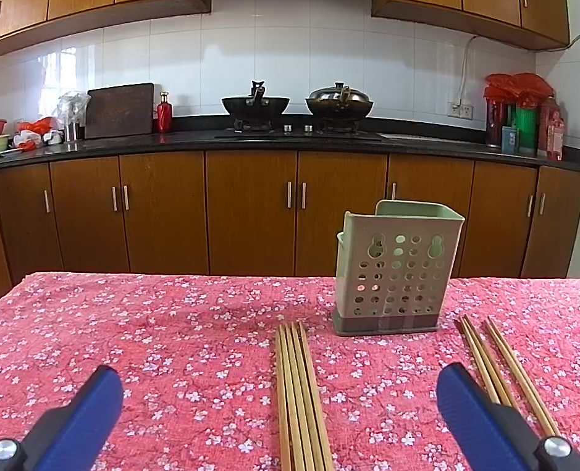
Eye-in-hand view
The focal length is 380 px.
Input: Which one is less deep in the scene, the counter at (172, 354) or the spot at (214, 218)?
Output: the counter at (172, 354)
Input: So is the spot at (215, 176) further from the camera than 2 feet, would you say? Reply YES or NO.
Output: YES
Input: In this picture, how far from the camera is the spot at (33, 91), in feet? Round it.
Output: 6 feet
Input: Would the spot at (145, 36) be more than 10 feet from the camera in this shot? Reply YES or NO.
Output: NO
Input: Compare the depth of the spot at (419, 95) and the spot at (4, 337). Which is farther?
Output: the spot at (419, 95)
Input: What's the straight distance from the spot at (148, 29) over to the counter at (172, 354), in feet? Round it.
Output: 7 feet
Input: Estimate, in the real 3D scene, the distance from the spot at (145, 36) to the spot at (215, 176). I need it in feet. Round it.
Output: 3 feet
